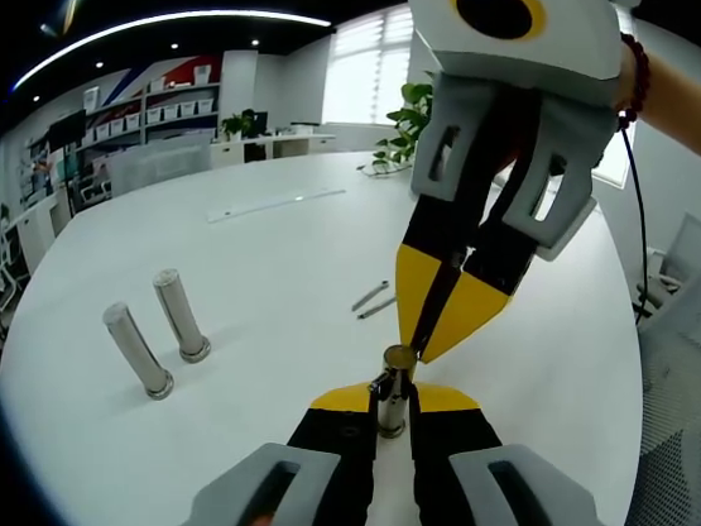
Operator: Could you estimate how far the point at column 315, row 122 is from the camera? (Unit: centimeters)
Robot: 401.6 cm.
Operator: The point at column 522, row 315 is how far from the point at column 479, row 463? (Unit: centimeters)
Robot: 21.0 cm.
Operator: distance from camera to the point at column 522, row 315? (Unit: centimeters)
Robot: 21.1 cm.
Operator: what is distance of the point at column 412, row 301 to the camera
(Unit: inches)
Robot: 4.2 in.
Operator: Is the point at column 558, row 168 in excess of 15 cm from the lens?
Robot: No.
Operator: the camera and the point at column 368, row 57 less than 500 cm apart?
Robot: Yes.
